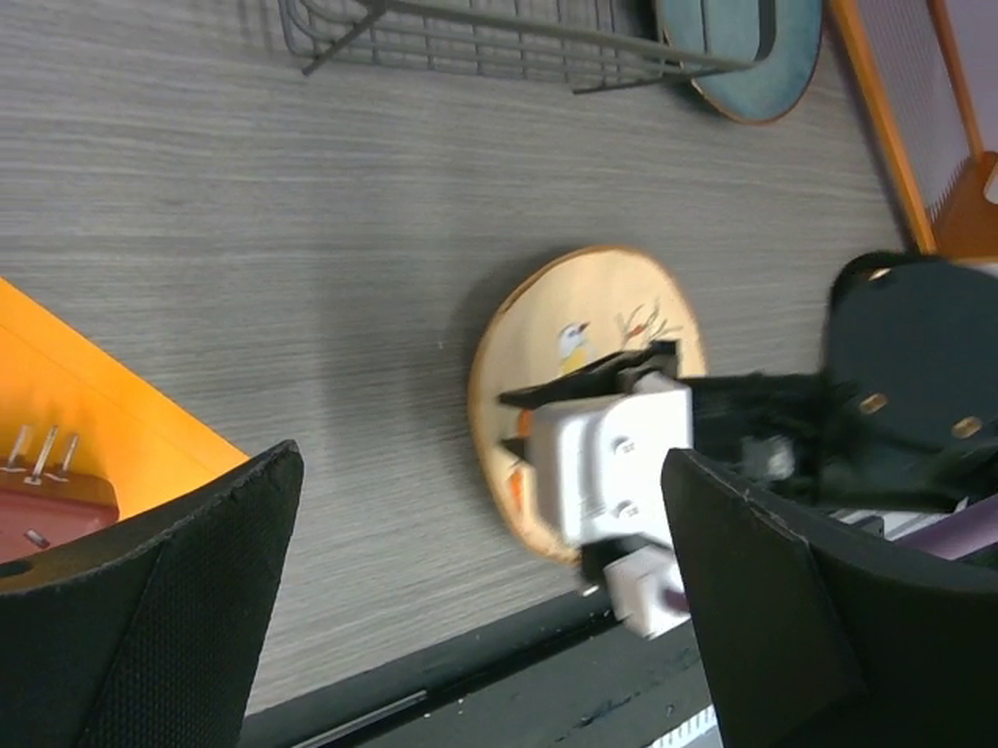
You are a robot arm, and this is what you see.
How big is the sideways gap from the hand to the tan bird plate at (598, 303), and which way? (Unit: millimetres) Roughly is fine.
=> right: 66 millimeters
What's the distance from my viewpoint to the rack at (559, 30)? (Unit: millimetres) Roughly is fine.
=> 250 millimeters
The tan bird plate: how far in front of the fingers, along the direction the hand points? (Unit: millimetres) Roughly is fine.
=> 200 millimeters
How far laterally do the gripper fingers have to travel to be aligned with the rack at (559, 30)? (Unit: millimetres) Roughly is fine.
=> right: 29 millimeters
